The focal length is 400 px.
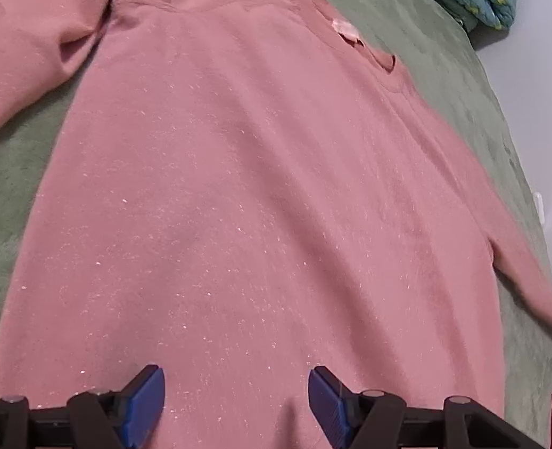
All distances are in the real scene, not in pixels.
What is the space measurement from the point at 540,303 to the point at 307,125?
493 mm

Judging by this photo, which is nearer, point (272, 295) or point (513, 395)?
point (272, 295)

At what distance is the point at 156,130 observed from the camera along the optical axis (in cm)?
20.9

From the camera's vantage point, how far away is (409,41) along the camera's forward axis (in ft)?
2.047

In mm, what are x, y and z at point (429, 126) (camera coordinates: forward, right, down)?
(480, 199, -131)

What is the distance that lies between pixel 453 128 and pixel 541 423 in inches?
17.95

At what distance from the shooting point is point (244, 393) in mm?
166

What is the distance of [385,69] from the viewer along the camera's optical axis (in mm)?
457

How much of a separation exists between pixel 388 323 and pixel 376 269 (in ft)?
0.130

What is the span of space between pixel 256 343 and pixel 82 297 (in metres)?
0.084

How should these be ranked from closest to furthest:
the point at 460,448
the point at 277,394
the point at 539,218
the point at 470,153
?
the point at 460,448 < the point at 277,394 < the point at 470,153 < the point at 539,218

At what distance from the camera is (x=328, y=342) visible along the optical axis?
21.3 cm

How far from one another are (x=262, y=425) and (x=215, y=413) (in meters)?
0.023

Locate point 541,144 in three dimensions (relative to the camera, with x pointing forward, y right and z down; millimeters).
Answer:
(904, 730, -245)

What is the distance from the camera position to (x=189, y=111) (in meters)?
0.228

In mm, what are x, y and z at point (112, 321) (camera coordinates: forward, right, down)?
(149, -67, 39)

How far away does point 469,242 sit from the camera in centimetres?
40.7

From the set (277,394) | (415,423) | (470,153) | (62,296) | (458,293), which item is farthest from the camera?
(470,153)

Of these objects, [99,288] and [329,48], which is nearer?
[99,288]

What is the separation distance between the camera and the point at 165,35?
23.5 centimetres

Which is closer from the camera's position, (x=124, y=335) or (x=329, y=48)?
(x=124, y=335)

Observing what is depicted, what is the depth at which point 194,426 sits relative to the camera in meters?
0.146

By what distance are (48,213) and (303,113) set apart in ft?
0.667
